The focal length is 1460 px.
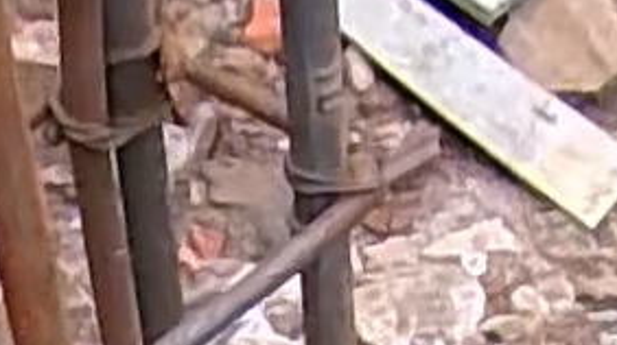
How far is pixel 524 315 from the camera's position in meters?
1.02

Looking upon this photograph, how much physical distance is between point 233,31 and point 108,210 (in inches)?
33.88

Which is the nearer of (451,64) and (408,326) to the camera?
(408,326)

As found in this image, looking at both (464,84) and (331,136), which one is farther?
(464,84)

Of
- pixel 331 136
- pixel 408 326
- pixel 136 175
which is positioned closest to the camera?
pixel 331 136

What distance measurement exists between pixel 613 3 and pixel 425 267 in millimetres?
318

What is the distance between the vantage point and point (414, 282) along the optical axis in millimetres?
1035

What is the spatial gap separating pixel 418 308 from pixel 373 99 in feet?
0.65

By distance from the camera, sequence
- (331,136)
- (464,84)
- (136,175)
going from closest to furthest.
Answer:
1. (331,136)
2. (136,175)
3. (464,84)

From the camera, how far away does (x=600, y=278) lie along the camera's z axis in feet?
3.45

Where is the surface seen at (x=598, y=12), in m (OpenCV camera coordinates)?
(0.243, -0.135, 1.205)

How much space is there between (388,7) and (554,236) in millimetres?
228

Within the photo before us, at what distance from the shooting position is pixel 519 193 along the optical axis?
113.0 cm

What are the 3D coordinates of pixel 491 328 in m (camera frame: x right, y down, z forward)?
(0.126, 0.108, 0.999)

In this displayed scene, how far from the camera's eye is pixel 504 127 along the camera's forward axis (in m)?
1.13

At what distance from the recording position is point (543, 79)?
1169 millimetres

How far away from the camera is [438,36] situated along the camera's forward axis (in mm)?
1145

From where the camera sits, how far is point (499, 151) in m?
1.13

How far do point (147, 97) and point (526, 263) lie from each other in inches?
31.47

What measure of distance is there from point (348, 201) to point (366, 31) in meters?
0.94

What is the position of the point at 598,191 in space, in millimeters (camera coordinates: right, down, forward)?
(223, 15, 1110)

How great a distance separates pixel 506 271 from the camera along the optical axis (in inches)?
41.38

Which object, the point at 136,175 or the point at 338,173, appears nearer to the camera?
the point at 338,173
